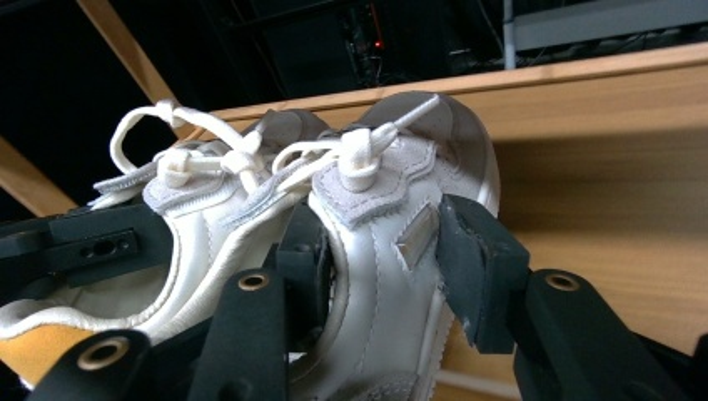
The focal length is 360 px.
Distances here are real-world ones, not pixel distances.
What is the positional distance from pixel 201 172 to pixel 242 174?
0.013 m

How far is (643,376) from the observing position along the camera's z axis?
4.8 cm

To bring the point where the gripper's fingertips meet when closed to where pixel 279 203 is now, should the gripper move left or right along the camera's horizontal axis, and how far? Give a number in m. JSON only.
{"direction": "left", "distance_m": 0.030}

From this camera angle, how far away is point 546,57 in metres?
1.717

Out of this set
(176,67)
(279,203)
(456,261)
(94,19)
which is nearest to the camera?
(456,261)

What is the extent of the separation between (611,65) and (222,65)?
1473 mm

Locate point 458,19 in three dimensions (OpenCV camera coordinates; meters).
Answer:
(0.521, -0.898, 1.794)

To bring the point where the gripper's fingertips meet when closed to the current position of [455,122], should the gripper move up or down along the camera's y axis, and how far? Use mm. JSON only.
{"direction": "up", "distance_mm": 37}

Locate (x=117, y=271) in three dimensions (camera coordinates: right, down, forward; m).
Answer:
(-0.068, 0.021, 0.105)

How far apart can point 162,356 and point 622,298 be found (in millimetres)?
143

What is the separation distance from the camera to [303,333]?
0.244 feet

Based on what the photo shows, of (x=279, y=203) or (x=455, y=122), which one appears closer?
(x=279, y=203)

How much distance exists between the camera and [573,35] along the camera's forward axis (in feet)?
4.799

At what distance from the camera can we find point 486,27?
1698 mm

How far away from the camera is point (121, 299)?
0.112 meters

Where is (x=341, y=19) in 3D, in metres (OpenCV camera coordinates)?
(-0.055, -0.825, 1.650)

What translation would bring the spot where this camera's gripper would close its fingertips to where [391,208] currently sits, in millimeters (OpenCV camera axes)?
(1, -5, -23)

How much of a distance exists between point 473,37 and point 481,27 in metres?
0.093

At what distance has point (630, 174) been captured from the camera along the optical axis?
6.59 inches

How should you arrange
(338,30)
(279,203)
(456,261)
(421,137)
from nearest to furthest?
(456,261)
(279,203)
(421,137)
(338,30)

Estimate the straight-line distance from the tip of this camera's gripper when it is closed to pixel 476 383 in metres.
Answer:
0.066

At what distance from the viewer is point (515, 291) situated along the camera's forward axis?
7.0 cm

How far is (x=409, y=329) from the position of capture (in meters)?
0.085

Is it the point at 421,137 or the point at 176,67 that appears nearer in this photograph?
the point at 421,137

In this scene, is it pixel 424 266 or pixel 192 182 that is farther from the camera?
pixel 192 182

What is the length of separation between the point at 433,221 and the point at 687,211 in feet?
0.404

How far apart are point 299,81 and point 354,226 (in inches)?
64.97
